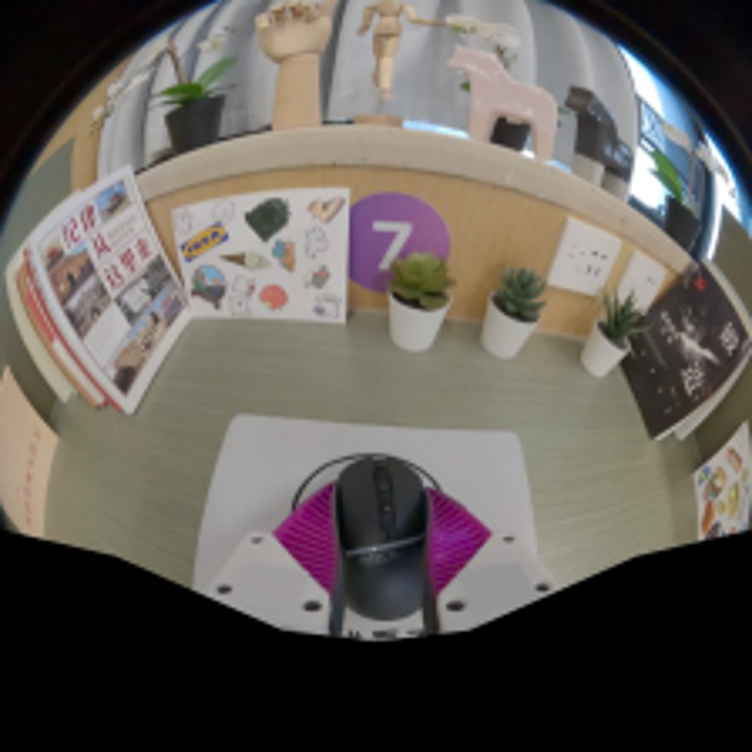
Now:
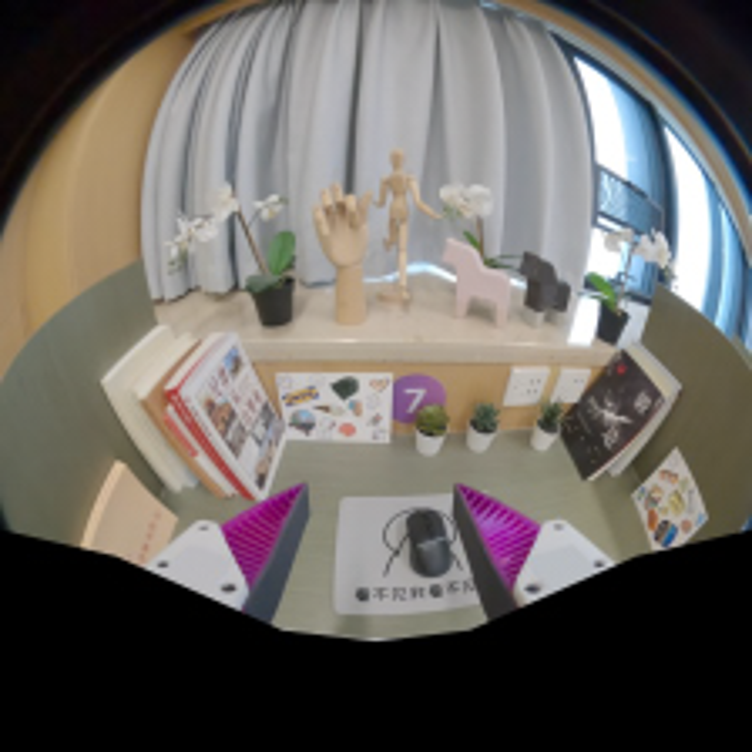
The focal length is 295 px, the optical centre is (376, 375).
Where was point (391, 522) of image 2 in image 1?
[315, 474]
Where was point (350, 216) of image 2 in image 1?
[306, 13]
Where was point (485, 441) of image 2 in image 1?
[515, 338]
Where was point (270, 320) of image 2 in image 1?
[183, 147]
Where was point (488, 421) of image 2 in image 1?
[525, 300]
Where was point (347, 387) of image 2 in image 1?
[271, 218]
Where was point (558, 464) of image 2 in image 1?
[620, 405]
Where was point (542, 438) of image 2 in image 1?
[600, 355]
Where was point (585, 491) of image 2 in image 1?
[652, 457]
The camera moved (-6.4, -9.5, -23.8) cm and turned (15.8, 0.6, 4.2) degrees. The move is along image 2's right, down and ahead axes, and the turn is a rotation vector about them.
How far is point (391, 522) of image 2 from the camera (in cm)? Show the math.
In image 1: (315, 474)
Lens distortion: too large to triangulate
Depth by eye ≈ 41.8 cm
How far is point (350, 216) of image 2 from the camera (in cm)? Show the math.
In image 1: (306, 13)
Lens distortion: too large to triangulate
Depth by eye ≈ 40.9 cm
